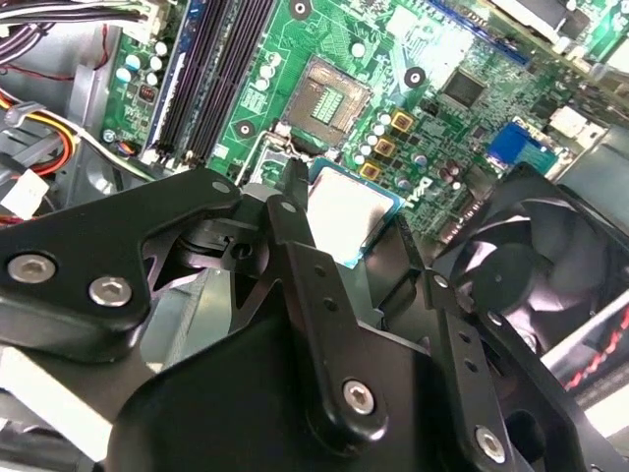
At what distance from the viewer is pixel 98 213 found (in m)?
0.078

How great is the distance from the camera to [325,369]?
0.065 metres

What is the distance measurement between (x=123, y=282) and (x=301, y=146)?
0.192 meters

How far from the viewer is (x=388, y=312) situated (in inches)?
5.10

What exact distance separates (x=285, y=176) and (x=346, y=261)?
0.145ft

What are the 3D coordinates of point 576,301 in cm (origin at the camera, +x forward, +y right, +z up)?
(14.6, 10.0, -2.6)

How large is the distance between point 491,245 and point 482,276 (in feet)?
0.075

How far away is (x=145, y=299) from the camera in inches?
2.64

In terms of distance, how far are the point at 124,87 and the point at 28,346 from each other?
0.207 metres

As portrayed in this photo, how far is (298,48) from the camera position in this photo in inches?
8.53

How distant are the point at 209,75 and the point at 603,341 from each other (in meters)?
0.226

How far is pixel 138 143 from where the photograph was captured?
24.6 centimetres

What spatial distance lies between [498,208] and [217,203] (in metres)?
0.167

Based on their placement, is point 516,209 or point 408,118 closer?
point 516,209

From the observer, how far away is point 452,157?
253 mm

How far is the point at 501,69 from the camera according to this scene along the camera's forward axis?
0.732 ft

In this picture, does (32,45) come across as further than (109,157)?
No

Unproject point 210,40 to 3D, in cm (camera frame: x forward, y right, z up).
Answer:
(21.0, -5.6, 10.5)

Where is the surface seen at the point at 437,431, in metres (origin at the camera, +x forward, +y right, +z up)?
(0.073, 0.023, -0.037)

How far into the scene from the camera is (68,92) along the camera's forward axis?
239 mm

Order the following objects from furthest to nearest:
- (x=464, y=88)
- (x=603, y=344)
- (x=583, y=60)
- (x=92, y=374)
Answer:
(x=464, y=88), (x=583, y=60), (x=603, y=344), (x=92, y=374)

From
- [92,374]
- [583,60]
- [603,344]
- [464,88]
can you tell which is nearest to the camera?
[92,374]

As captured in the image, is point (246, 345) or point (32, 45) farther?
point (32, 45)
